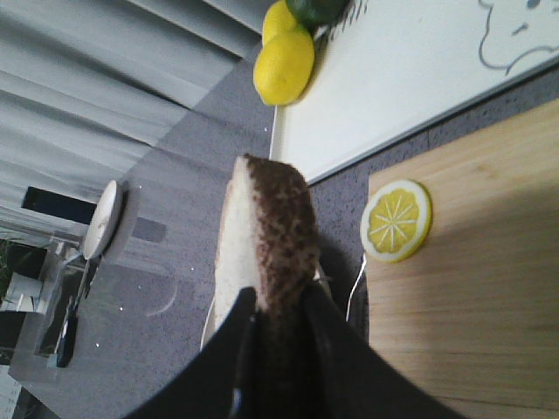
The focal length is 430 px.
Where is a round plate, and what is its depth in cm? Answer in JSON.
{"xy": [106, 216], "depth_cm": 111.1}
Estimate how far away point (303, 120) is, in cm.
45.7
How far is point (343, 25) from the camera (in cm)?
46.6
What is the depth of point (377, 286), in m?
0.278
